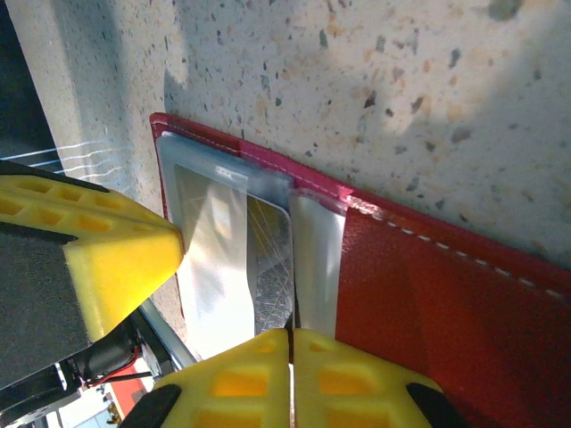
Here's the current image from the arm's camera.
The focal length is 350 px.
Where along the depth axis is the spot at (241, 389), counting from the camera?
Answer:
about 2.8 inches
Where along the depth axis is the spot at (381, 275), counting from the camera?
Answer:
about 2.6 inches
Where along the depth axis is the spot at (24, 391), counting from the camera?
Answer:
about 11.3 inches
